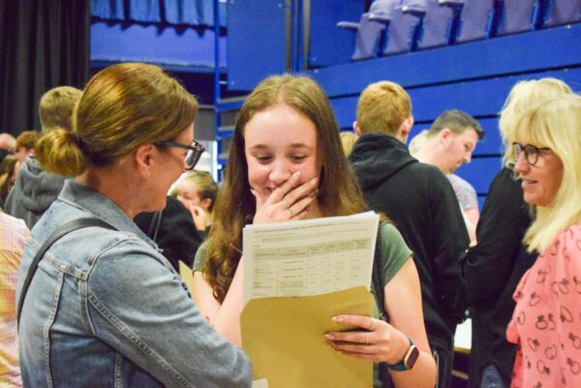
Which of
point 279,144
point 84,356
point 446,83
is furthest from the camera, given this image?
point 446,83

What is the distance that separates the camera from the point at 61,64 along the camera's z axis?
1033 cm

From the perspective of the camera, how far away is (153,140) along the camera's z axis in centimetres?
145

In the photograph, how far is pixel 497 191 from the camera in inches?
112

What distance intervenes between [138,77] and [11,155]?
3493 millimetres

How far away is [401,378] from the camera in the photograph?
168 cm

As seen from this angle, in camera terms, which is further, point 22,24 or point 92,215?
point 22,24

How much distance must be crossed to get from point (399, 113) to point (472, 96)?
382 centimetres

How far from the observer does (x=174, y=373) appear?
1.29m

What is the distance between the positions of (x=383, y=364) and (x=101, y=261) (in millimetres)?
705

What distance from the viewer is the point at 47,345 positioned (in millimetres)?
1287

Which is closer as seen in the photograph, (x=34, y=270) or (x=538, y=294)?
(x=34, y=270)

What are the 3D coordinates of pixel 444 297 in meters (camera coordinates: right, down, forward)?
(0.61, 0.41, 3.13)

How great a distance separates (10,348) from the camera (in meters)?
2.16

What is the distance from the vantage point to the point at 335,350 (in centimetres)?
148

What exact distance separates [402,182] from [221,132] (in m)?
7.06

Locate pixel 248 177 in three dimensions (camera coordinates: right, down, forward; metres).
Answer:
(-0.10, -0.04, 1.82)

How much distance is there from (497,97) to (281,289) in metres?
5.59

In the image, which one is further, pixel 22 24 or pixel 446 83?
pixel 22 24

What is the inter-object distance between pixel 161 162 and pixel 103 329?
353mm

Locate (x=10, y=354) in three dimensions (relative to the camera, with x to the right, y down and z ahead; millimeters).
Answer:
(-762, 436, 2154)

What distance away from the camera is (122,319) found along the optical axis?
1260mm

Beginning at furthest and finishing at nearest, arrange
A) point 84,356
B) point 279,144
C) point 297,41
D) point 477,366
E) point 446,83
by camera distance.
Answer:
point 297,41 → point 446,83 → point 477,366 → point 279,144 → point 84,356
